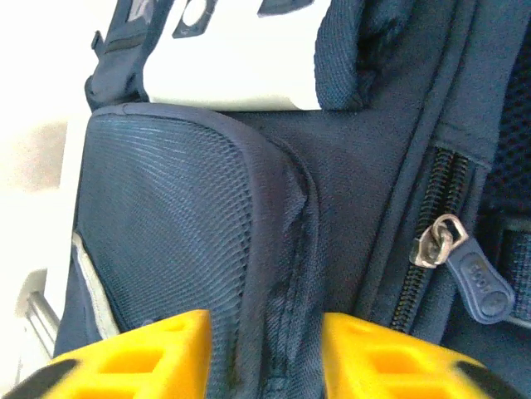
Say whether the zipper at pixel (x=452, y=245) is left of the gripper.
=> No
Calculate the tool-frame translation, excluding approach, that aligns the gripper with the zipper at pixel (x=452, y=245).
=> Right by 55 mm / up by 20 mm.
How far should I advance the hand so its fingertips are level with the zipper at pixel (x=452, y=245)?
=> 13 mm.
